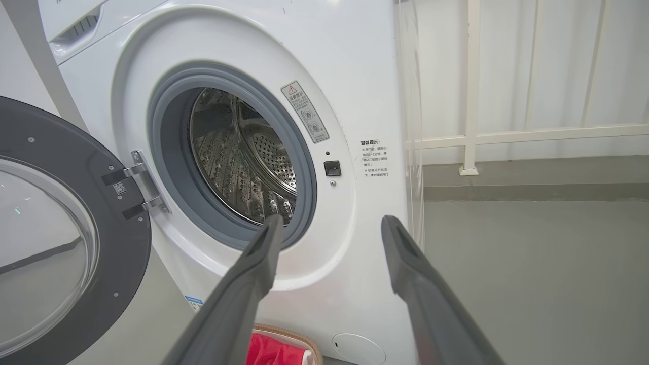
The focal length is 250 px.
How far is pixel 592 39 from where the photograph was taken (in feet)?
2.424

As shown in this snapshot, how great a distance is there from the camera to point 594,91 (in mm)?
794

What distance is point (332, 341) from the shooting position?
18.16 inches

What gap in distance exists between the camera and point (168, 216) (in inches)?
19.62

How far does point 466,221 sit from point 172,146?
0.898m

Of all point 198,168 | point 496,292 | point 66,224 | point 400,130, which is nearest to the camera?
point 400,130

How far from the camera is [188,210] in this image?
467 mm

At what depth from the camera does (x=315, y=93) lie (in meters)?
0.289

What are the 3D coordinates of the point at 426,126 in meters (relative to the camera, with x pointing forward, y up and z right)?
(0.995, 0.236, 0.399)

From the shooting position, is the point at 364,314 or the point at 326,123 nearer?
the point at 326,123

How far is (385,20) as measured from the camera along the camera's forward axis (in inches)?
8.98

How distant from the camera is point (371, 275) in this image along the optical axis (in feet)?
1.176

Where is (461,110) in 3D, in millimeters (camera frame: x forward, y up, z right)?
(932, 285, 508)

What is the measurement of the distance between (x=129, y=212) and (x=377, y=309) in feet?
1.519

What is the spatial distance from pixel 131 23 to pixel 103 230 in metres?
0.325

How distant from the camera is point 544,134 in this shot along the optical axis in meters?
0.888

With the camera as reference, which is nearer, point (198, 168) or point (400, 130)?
point (400, 130)

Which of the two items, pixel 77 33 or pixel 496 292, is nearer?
pixel 77 33

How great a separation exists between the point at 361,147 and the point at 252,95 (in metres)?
0.158

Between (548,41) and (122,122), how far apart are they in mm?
1203

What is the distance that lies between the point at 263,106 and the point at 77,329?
1.555 feet

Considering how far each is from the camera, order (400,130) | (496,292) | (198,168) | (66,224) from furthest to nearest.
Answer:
(496,292), (198,168), (66,224), (400,130)

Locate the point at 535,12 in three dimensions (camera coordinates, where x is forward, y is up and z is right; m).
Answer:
(0.756, 0.556, 0.666)
